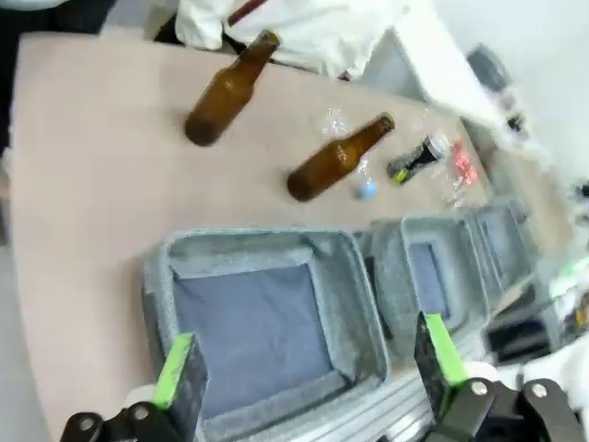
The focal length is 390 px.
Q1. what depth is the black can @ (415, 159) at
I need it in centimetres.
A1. ~72.7 cm.

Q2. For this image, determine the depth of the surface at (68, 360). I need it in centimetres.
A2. ~32.6 cm.

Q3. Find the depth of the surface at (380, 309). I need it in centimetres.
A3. ~56.0 cm.

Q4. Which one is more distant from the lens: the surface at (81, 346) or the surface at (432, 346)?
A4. The surface at (81, 346).

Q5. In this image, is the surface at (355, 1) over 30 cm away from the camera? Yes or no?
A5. Yes.

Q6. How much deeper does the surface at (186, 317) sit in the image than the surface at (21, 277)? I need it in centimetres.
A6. ~9.1 cm.

